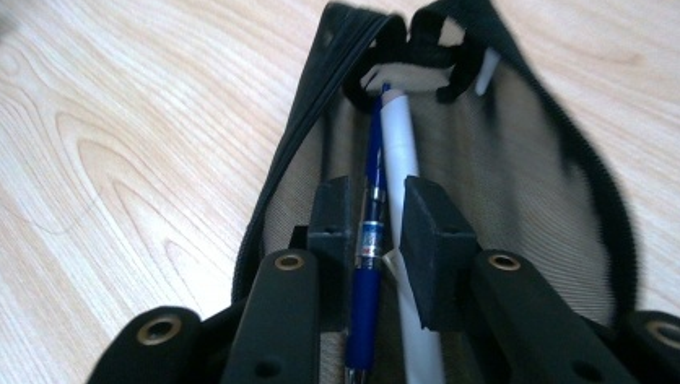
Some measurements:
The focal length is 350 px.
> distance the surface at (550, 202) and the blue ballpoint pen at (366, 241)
They're about 3.4 inches apart.
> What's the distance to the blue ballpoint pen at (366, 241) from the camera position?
Depth: 5.5 inches.
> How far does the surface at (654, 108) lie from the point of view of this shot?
Maybe 6.5 inches.
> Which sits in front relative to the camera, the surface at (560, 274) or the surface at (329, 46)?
Should be the surface at (329, 46).
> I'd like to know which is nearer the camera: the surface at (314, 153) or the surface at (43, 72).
The surface at (314, 153) is closer to the camera.
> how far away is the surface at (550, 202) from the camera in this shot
The surface at (550, 202) sits about 6.2 inches away.
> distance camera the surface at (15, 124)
Somewhere near 8.5 inches.
